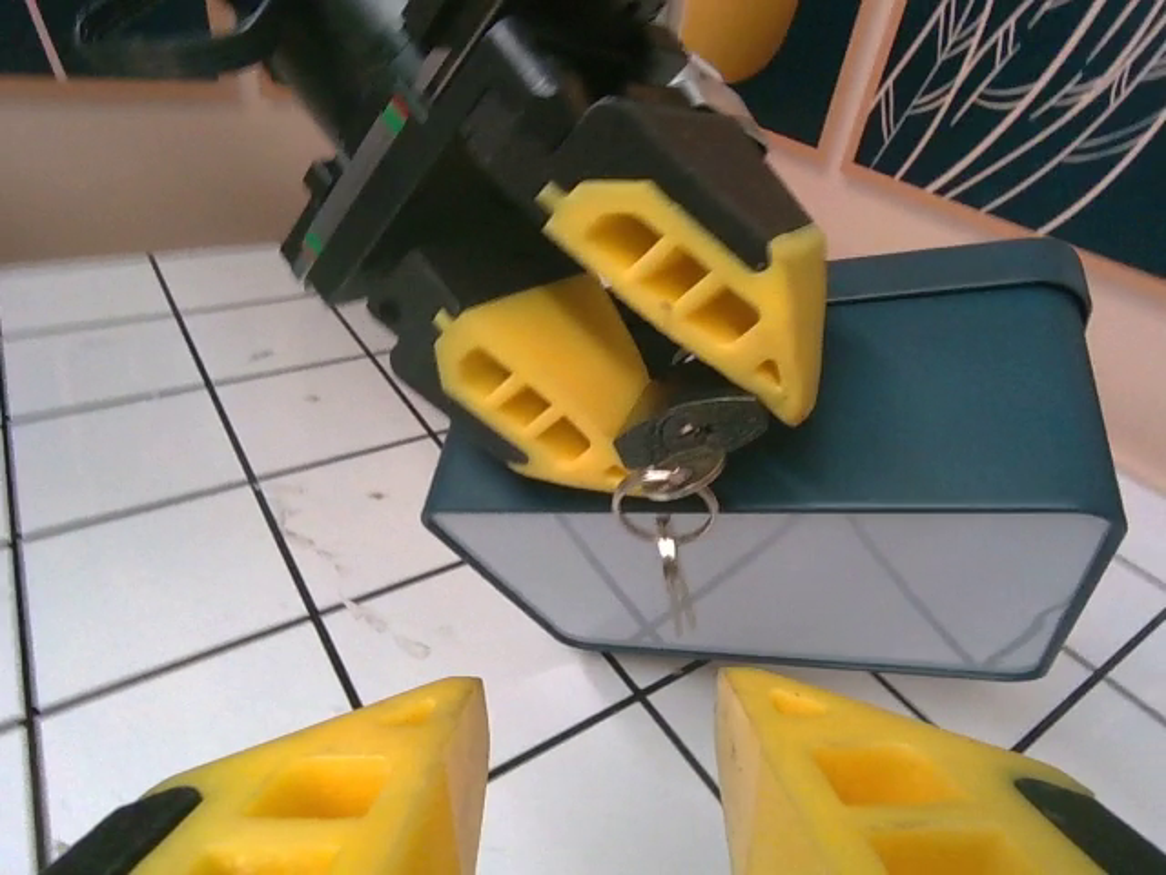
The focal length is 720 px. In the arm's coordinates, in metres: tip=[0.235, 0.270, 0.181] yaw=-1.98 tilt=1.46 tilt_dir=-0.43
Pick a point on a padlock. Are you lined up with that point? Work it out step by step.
Padlock: at (715, 425)
Where the gripper would land if lowered vertically: below the picture
Gap right in the picture ≈ 0.024 m
Gap up in the picture ≈ 0.063 m
Picture right, in the arm's axes = (cos(yaw), sin(yaw)) = (cos(-1.98), sin(-1.98)) = (-0.398, -0.917)
Picture up, in the arm's axes = (-sin(yaw), cos(yaw)) = (0.917, -0.398)
Move = gap right * picture right + gap up * picture up = 0.024 * (-0.398, -0.917) + 0.063 * (0.917, -0.398) = (0.048, -0.047) m
Target = tip + move = (0.235, 0.270) + (0.048, -0.047) = (0.283, 0.223) m
Length of the move = sqrt(0.048^2 + (-0.047)^2) = 0.067 m
Lined up (within 0.02 m)? 0.067 >= 0.02, so no
